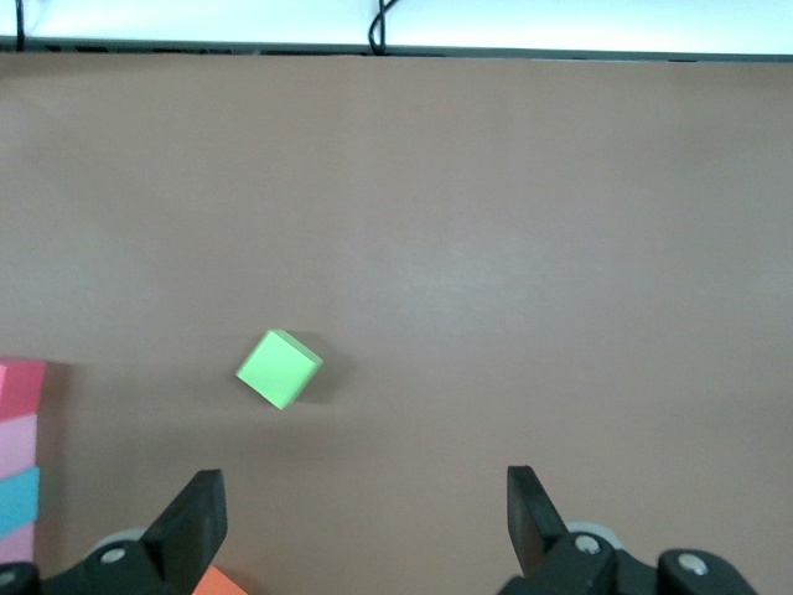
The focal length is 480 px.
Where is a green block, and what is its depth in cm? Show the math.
Position in the image: (279, 368)
Edges: (254, 348), (304, 387)
Size in the image = sqrt((304 - 254)**2 + (387 - 348)**2) = 63 px
Physical size ~ 6.6 cm
Distance from the camera = focal length * physical size / size in the image = 480 * 6.6 / 63 = 50.3 cm
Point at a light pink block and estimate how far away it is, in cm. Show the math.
Position in the image: (17, 433)
Edges: (18, 417), (18, 472)
Size in the image = 472 - 417 = 55 px
Physical size ~ 6.1 cm
Distance from the camera = focal length * physical size / size in the image = 480 * 6.1 / 55 = 53.2 cm
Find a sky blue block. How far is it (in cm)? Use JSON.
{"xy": [20, 489], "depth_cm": 51.5}
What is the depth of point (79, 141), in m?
0.56
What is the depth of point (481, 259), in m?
0.57
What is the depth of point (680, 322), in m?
0.58
